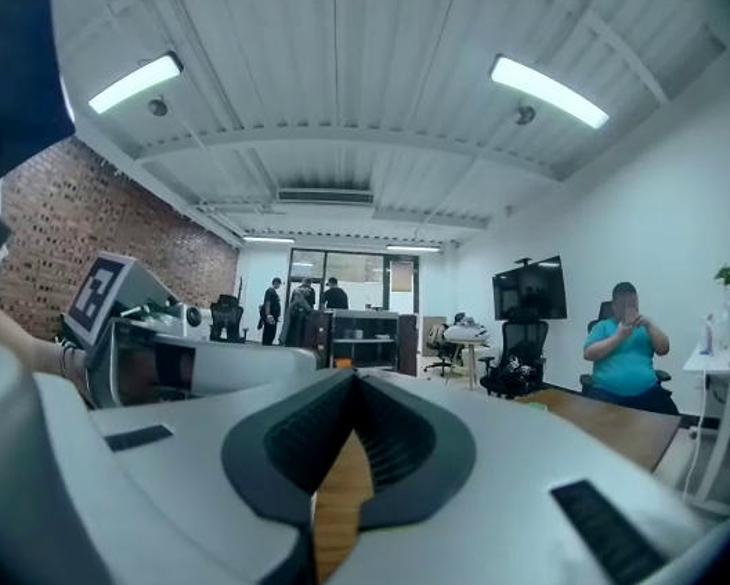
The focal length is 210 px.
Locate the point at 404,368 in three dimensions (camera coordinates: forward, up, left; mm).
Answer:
(2241, -838, -432)

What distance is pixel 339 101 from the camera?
1.414 metres

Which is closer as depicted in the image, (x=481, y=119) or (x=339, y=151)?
(x=481, y=119)

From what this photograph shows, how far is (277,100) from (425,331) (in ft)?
14.519

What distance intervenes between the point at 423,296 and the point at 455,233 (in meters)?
1.503

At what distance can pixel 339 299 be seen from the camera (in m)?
3.634

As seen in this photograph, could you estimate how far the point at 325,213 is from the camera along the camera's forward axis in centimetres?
300.7

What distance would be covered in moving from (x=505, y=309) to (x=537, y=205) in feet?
5.128

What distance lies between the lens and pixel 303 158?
2.201 metres

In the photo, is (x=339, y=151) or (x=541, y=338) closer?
(x=541, y=338)

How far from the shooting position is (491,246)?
343.0 centimetres

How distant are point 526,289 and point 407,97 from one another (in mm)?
2583

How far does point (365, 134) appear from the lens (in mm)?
1704

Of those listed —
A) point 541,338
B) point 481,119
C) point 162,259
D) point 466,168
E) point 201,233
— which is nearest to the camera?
point 481,119

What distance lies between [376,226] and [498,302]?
8.266 feet

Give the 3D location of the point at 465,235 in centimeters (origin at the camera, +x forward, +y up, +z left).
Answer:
(413.3, 117.6, -216.6)

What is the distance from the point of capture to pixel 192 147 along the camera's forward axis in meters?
1.570

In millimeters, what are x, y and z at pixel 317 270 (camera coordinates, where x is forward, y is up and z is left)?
(4198, 449, 985)

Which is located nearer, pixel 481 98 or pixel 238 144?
pixel 481 98

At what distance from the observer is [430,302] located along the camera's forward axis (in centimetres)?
432.1

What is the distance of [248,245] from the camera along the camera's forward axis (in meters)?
4.215

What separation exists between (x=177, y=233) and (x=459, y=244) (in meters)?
5.641

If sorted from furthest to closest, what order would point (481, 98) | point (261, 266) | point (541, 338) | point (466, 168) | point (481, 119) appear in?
point (261, 266)
point (466, 168)
point (541, 338)
point (481, 119)
point (481, 98)
